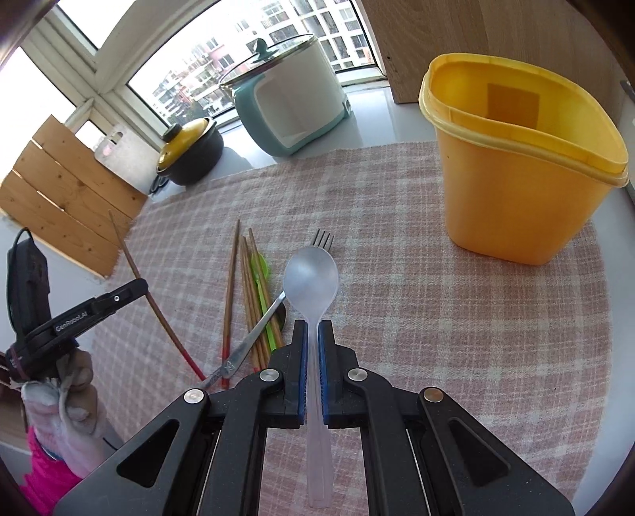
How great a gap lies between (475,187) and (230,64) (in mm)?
590

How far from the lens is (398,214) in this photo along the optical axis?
0.236 m

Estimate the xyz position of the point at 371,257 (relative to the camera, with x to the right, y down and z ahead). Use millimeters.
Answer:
(56, -6, 229)

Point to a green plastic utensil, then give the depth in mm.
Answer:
(264, 266), 266 mm

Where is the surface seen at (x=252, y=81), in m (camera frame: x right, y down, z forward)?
(-0.076, -0.229, 0.235)

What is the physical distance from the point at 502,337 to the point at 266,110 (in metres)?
0.356

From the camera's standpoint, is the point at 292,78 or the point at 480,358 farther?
the point at 292,78

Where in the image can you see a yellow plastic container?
(516, 167)

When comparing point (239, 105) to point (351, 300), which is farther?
point (239, 105)

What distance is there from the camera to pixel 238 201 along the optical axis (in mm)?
354

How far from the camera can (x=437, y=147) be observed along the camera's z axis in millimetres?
250

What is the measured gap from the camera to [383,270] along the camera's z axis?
0.716 ft

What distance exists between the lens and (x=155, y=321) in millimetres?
326

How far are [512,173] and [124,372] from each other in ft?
1.837

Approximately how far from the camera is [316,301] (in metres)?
0.141

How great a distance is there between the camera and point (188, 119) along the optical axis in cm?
57.2

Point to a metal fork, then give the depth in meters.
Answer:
(324, 237), 0.259 meters

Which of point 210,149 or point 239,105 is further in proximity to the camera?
point 210,149

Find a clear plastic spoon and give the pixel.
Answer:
[312,278]

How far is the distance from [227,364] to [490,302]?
249 mm

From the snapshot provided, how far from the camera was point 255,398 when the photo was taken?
0.217ft
